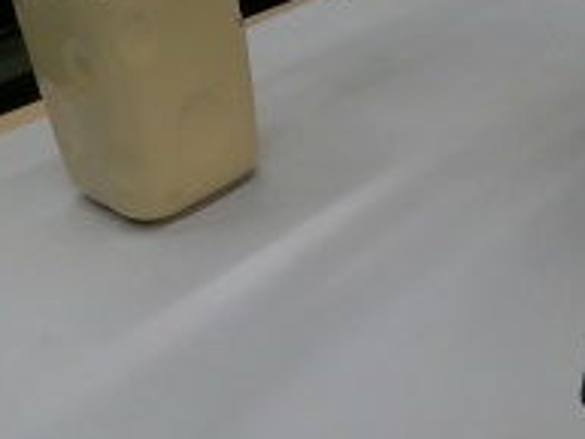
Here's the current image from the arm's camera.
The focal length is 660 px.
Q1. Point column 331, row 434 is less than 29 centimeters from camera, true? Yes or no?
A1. Yes

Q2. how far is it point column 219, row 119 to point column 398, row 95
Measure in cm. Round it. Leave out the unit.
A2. 15

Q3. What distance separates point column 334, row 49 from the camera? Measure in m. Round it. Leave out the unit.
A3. 0.51

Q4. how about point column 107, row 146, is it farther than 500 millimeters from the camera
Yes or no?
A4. No

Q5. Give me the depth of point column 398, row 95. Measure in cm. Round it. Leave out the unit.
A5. 42

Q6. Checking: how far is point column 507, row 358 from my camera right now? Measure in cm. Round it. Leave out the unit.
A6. 22

